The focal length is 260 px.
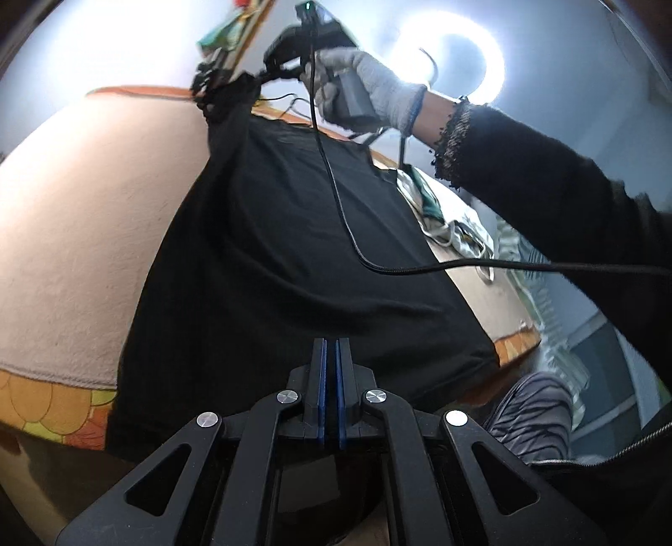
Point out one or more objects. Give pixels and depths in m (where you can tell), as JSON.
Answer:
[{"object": "black cable", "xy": [336, 188]}, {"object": "ring light", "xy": [454, 54]}, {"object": "black garment", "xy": [294, 231], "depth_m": 0.246}]

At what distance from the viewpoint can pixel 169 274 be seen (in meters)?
0.152

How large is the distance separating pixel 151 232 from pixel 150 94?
0.406 meters

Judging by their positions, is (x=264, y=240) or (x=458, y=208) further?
(x=458, y=208)

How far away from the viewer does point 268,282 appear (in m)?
0.192

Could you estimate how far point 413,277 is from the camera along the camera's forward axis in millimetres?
310

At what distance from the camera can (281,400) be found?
74 mm

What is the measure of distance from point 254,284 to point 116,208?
144 millimetres

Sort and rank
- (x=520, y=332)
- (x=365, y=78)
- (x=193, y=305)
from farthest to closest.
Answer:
1. (x=520, y=332)
2. (x=365, y=78)
3. (x=193, y=305)

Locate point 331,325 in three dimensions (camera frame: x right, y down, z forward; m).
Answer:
(0.000, 0.035, 0.199)

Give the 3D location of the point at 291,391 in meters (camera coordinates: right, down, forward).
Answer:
(-0.013, 0.037, 0.079)

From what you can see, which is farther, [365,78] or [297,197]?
[297,197]

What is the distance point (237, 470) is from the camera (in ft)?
0.146

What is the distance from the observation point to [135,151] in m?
0.204

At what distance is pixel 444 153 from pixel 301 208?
0.162 m

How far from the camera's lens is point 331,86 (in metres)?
0.214

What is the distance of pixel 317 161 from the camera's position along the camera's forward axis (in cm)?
38.4

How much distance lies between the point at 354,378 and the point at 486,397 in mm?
863
